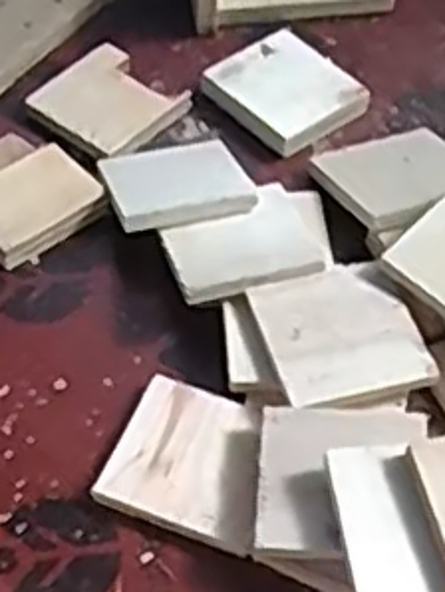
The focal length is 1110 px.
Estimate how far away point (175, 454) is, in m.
0.623
